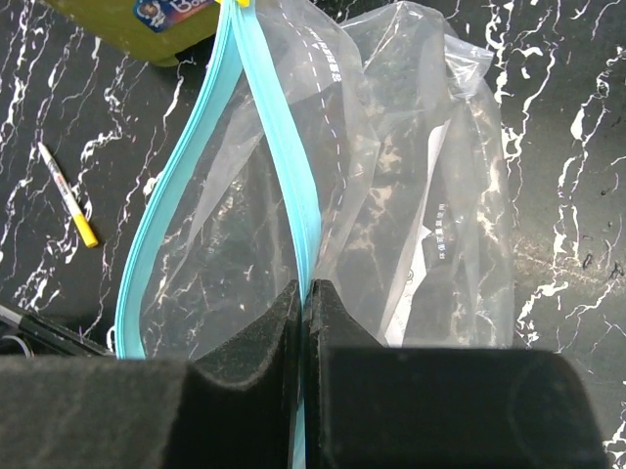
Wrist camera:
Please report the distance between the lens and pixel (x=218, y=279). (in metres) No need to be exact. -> around 0.44 m
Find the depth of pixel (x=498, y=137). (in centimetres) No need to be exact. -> around 36 cm
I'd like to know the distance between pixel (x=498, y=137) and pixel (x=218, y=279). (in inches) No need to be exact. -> around 12 in
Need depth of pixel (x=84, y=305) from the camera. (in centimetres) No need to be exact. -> around 49 cm
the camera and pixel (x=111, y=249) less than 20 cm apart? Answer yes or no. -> no
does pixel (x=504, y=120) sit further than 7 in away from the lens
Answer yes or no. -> yes
